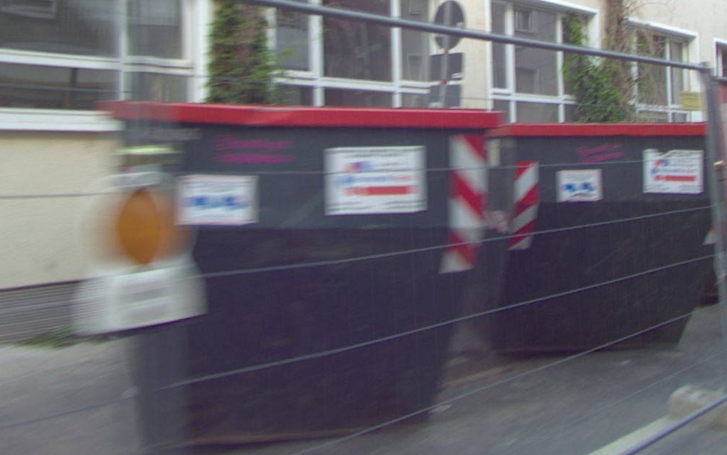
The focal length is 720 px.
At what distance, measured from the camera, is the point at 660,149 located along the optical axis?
5.13 meters

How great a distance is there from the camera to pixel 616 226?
5.28 m

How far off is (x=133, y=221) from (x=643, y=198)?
362 cm

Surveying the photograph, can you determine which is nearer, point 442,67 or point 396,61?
point 442,67

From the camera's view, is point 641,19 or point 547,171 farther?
point 641,19

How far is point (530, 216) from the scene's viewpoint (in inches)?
203

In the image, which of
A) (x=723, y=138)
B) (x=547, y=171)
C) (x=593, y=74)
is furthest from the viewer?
(x=593, y=74)

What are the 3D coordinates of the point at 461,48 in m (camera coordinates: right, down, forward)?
(1.34, -2.35, 9.67)

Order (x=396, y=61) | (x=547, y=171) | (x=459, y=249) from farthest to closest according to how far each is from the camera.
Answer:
1. (x=396, y=61)
2. (x=459, y=249)
3. (x=547, y=171)

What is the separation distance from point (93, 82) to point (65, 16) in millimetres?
1603

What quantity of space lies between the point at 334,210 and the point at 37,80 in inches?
408

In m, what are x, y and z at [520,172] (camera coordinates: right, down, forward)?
(1.10, -0.37, 5.03)

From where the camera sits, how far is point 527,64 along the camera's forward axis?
1304 centimetres

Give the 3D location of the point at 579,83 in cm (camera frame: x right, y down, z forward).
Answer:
(361, -231, 1182)

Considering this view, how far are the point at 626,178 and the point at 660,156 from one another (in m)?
0.29

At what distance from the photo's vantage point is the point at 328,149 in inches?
132

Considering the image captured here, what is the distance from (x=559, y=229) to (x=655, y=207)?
698mm

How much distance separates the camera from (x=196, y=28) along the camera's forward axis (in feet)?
23.9

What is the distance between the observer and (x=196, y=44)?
23.9ft

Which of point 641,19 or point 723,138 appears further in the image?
point 641,19

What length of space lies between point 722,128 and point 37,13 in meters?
11.1

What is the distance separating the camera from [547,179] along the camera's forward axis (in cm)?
508

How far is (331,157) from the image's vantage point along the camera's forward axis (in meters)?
3.36
